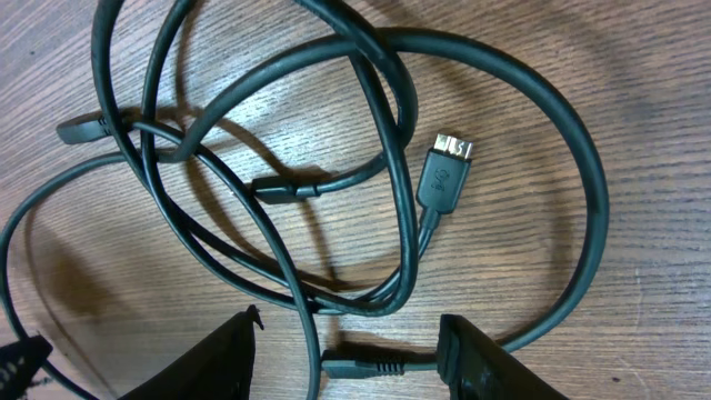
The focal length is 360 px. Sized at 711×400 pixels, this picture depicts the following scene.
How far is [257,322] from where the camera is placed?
0.633 ft

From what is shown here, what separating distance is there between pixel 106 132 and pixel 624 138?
0.204 meters

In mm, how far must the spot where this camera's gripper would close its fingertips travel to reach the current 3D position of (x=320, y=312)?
75

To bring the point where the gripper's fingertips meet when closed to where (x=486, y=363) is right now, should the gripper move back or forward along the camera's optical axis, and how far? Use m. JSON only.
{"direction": "back", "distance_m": 0.027}

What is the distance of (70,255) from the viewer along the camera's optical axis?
23.6 cm

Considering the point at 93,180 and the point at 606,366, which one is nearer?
the point at 606,366

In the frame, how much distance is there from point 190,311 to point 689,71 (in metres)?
0.241

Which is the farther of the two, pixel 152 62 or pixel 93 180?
pixel 93 180

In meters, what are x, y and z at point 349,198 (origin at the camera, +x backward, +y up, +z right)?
(-0.149, 0.000, -0.001)

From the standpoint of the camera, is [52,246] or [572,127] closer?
[572,127]

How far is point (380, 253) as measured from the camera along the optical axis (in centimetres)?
15.3

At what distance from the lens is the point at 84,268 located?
23.6 centimetres

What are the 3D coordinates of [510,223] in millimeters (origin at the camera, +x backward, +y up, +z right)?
(-130, -9, 57)

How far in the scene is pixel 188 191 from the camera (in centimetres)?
18.0

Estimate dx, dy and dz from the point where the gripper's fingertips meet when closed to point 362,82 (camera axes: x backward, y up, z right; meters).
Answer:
(-0.008, 0.068, 0.003)

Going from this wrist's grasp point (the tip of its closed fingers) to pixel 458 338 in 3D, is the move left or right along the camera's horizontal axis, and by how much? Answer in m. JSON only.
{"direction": "right", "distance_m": 0.025}

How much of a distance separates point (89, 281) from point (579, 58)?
0.964 feet

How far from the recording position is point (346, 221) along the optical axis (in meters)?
0.154

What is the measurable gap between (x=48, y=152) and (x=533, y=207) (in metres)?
0.259

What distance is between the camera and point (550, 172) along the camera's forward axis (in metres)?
0.120

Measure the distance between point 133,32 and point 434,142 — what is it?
0.468 feet

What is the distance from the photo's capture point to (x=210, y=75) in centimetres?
15.4

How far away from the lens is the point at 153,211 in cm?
19.4

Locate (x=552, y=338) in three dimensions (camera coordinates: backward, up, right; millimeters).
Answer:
(-138, -54, 77)

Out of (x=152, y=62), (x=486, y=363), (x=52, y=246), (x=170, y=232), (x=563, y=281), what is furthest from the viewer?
(x=52, y=246)

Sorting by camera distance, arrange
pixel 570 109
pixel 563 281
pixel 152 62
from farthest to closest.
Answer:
1. pixel 152 62
2. pixel 563 281
3. pixel 570 109

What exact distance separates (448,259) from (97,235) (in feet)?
0.685
